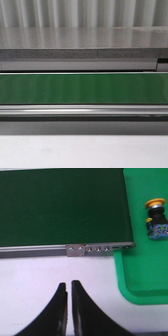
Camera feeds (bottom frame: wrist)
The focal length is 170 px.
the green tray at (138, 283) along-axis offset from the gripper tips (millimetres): 175
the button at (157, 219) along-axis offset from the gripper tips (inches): 8.7
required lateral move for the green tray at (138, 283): right
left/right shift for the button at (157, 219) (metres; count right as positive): +0.167
